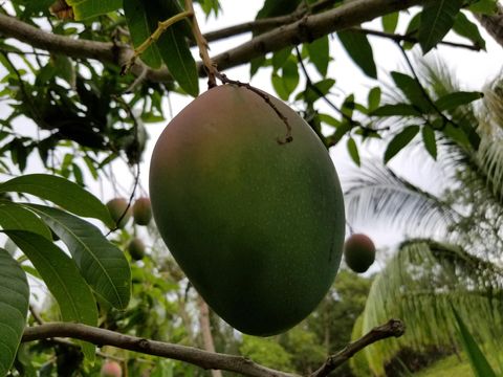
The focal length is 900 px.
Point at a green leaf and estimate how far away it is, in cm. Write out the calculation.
Location: (60, 280)
Opposite edges: (22, 230), (93, 357)
Size in the image = sqrt((93 - 22)^2 + (357 - 230)^2) = 145 px
True size ≈ 8.9 cm
Distance = focal length * true size / size in the image = 900 * 8.9 / 145 = 55.2 cm
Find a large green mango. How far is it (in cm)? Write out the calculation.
Location: (248, 208)
Opposite edges: (209, 91), (288, 328)
Size in the image = sqrt((288 - 209)^2 + (328 - 91)^2) = 250 px
True size ≈ 12.7 cm
Distance = focal length * true size / size in the image = 900 * 12.7 / 250 = 45.7 cm
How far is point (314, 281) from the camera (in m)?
0.459
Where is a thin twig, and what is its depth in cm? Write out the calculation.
Location: (136, 162)
Opposite edges: (118, 228), (125, 101)
Size in the image = sqrt((125 - 118)^2 + (228 - 101)^2) = 127 px
True size ≈ 11.2 cm
Distance = focal length * true size / size in the image = 900 * 11.2 / 127 = 79.4 cm
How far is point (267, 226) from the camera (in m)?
0.445
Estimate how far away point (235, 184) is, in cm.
45.0
